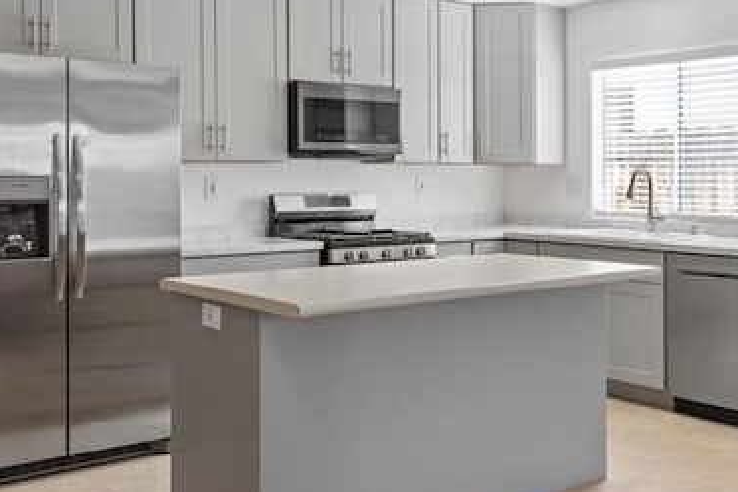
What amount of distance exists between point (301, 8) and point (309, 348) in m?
2.75

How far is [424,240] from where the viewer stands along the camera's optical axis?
17.3 ft

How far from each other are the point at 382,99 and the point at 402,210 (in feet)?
2.91

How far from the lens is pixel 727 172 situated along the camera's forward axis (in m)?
5.18

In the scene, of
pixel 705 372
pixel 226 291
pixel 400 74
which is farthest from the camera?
pixel 400 74

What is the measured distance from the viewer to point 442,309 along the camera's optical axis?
3.27m

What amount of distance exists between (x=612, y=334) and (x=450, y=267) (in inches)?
76.2

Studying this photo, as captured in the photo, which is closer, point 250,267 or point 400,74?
point 250,267

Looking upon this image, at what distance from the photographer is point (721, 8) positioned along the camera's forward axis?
16.7ft

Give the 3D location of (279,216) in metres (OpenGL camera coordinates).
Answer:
(-0.51, 0.17, -5.45)

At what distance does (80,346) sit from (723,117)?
359cm

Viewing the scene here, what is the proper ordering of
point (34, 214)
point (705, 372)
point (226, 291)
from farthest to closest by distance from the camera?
1. point (705, 372)
2. point (34, 214)
3. point (226, 291)

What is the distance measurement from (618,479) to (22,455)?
7.91 ft

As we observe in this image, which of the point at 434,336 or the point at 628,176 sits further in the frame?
the point at 628,176

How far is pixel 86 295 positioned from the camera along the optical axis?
159 inches

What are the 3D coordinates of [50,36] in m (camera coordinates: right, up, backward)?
(-1.45, 0.96, -4.28)

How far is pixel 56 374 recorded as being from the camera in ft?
13.1

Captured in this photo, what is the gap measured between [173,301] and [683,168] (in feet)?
11.0

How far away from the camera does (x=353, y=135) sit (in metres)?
5.32

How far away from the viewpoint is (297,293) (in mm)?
2790

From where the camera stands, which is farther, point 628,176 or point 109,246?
point 628,176

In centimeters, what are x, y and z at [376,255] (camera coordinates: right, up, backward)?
(4, -5, -510)

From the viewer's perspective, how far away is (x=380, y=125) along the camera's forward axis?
5497 mm
